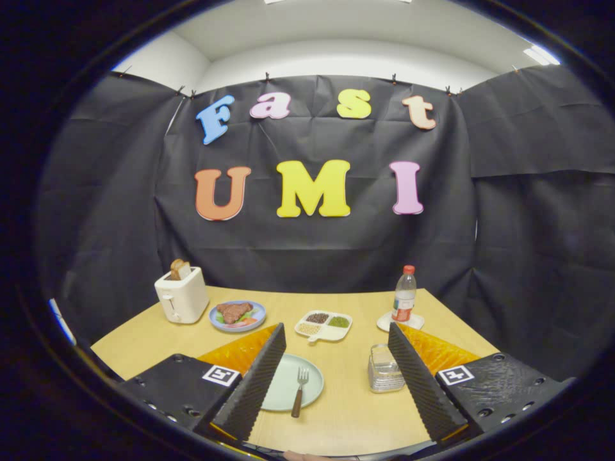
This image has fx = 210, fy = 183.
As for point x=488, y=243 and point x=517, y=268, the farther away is point x=488, y=243.
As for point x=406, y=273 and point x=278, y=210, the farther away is point x=278, y=210.
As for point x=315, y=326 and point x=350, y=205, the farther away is point x=350, y=205.
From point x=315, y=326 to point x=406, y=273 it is 0.33 m.
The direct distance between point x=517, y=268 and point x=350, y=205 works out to 0.90 m.
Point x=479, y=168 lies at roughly 0.76 m from the camera.
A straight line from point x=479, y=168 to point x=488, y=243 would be 0.47 m long.
